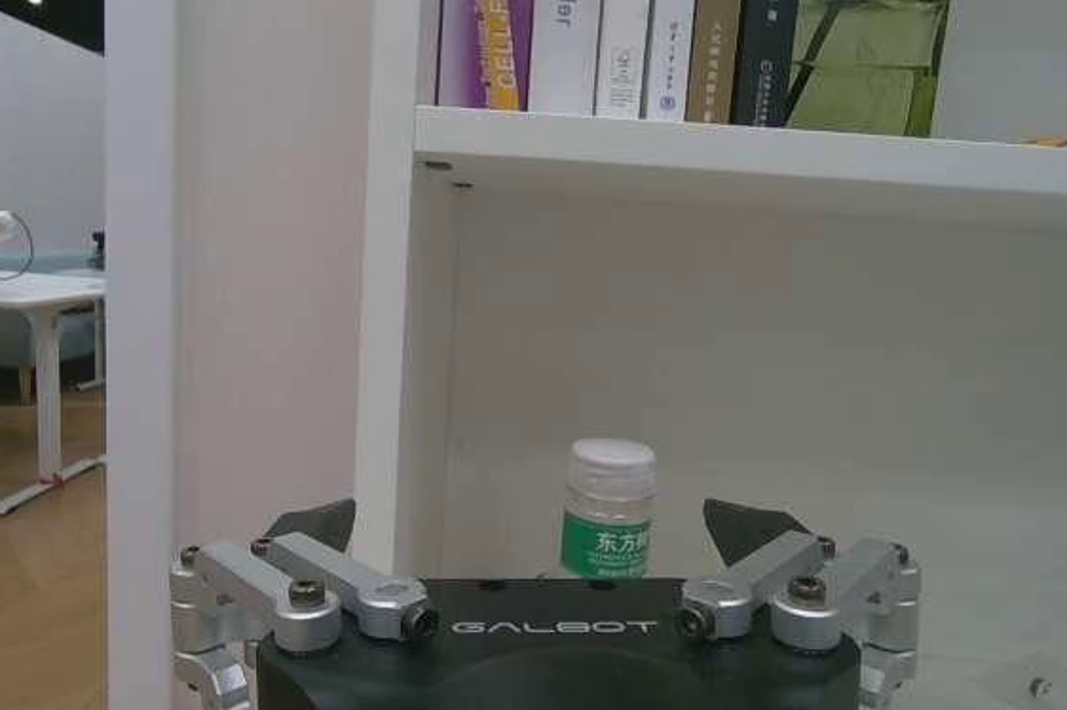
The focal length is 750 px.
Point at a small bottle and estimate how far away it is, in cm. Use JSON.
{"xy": [610, 488], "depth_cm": 32.8}
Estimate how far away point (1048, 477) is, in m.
0.544
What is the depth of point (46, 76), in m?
4.175
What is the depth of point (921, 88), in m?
0.388
